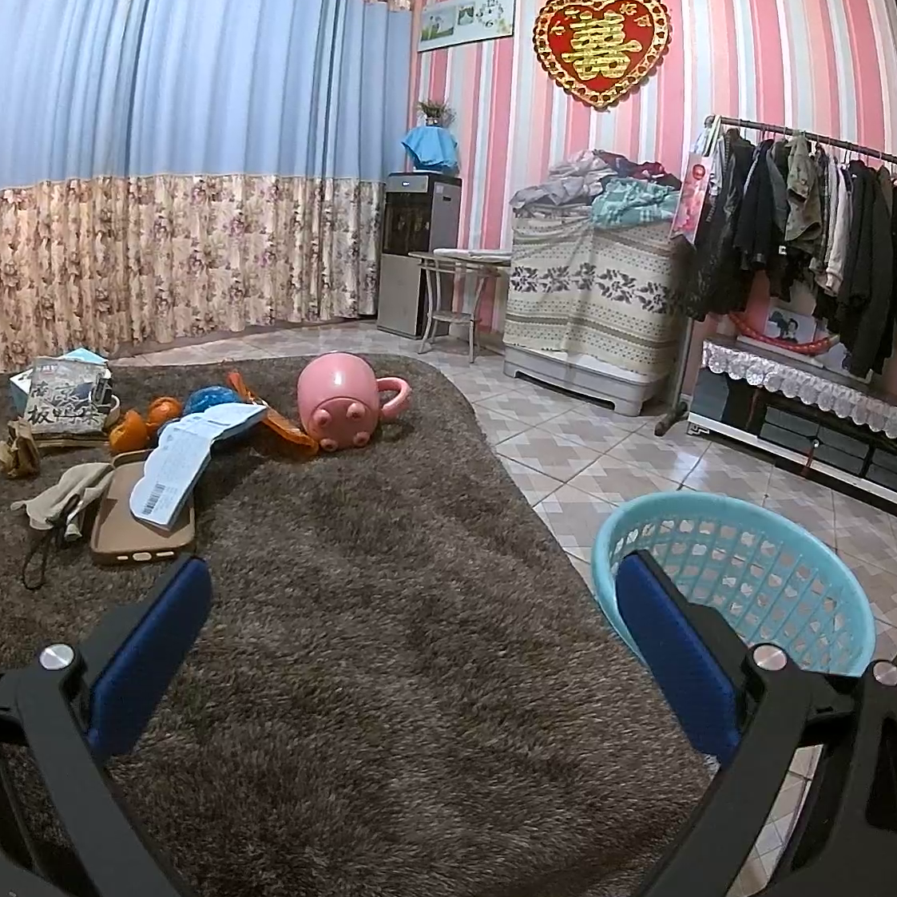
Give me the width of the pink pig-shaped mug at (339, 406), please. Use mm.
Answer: about 84 millimeters
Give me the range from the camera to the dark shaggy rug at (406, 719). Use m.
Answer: about 0.196 meters
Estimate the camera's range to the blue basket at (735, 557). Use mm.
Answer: about 382 millimeters
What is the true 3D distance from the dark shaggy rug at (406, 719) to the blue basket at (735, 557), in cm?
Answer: about 36.4 centimeters
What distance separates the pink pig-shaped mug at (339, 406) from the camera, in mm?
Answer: about 419 millimeters
